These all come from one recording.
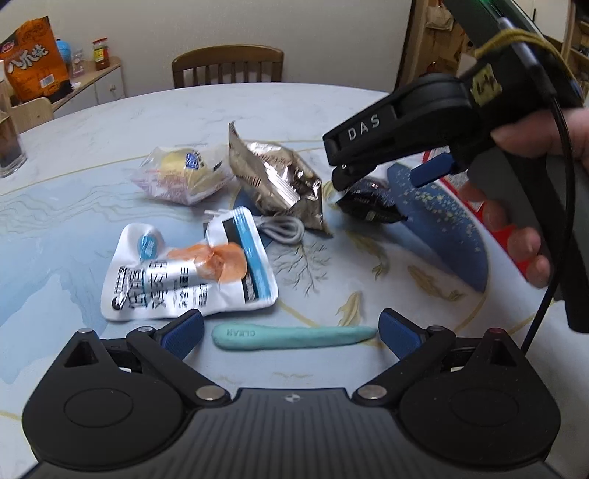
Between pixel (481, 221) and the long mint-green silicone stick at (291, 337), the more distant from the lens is pixel (481, 221).
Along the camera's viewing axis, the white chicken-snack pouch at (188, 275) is 6.2 inches out.
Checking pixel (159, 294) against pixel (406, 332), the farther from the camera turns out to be pixel (159, 294).
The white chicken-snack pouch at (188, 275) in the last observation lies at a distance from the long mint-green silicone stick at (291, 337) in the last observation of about 2.8 inches.
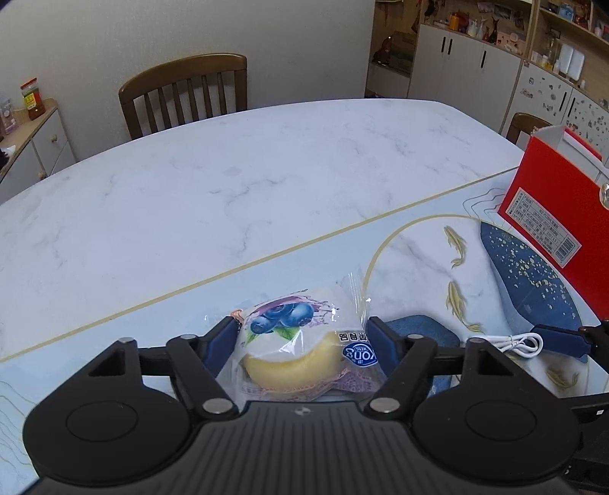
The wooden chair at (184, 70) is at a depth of 28.4 inches.
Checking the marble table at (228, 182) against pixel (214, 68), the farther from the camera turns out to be pixel (214, 68).
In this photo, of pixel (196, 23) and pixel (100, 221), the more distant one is pixel (196, 23).
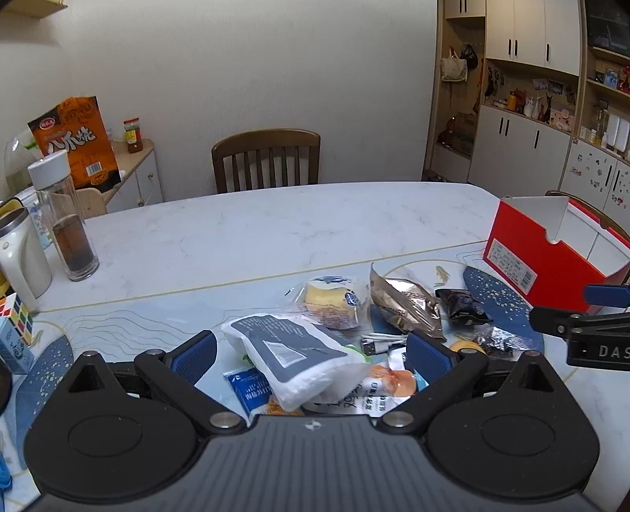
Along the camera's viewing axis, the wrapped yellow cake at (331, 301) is 11.3 inches out.
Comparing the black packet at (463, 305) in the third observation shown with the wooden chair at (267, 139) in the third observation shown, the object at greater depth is the wooden chair.
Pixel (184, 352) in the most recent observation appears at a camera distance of 4.1 inches.
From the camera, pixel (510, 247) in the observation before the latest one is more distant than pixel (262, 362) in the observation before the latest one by 4.7 inches.
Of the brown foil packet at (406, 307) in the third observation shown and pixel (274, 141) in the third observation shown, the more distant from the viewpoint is pixel (274, 141) in the third observation shown.
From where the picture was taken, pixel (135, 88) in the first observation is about 35.1 inches away.
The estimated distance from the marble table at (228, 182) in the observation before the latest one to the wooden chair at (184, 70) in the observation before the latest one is 29.1 inches.
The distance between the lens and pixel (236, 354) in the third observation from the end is 5.6 inches.
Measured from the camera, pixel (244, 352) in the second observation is 4.9 inches away.
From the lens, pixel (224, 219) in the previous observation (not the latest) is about 9.6 inches away.
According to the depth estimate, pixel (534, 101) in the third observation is 67.0 inches from the camera.
